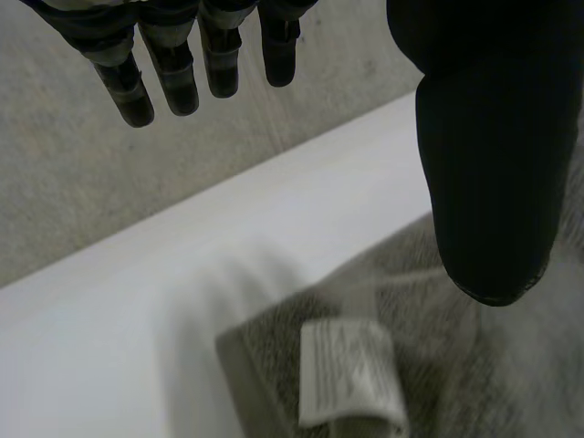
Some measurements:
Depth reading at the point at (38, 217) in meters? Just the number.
0.467
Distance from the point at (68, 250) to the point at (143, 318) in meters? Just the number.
0.261
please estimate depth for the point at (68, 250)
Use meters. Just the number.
0.491
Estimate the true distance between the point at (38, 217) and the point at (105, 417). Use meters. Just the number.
0.346
